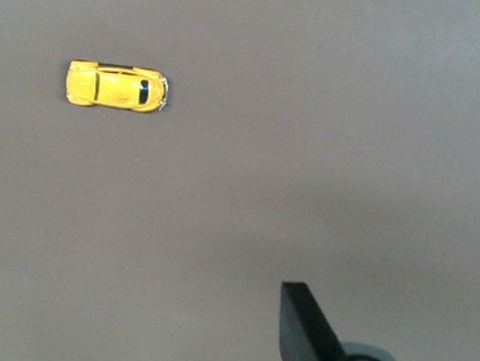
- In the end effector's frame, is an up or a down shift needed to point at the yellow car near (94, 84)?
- up
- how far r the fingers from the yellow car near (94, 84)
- 39.3 centimetres
